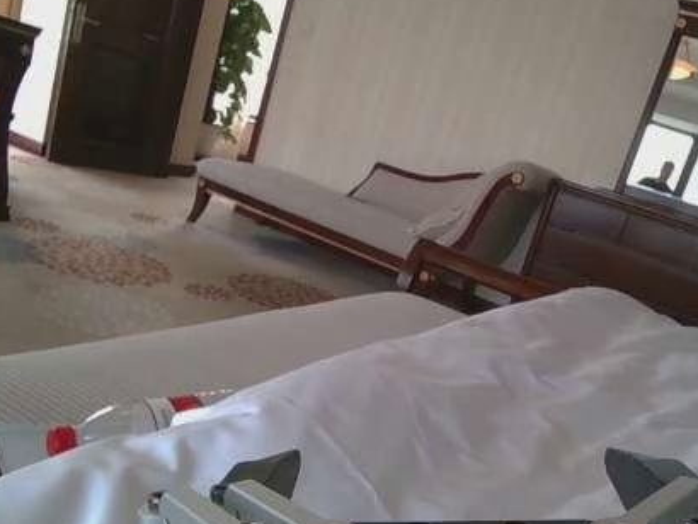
I'd like the distance from the camera to the spot at pixel column 315, row 330.
[A] 1.9 feet
[B] 2.9 feet
[C] 6.4 feet
[D] 4.3 feet
D
Is the spot at pixel column 128, row 172 nearer to the point the photo was taken from than the spot at pixel column 547, row 235?
[A] Yes
[B] No
B
Depth of the spot at pixel column 239, row 148 from the viewer?
[A] 8.7 feet
[B] 18.3 feet
B
How much farther from the camera is the spot at pixel column 523, row 232 than the spot at pixel column 366, row 415?
[A] 21.3 feet
[B] 9.7 feet
[C] 46.9 feet
[D] 4.4 feet
B
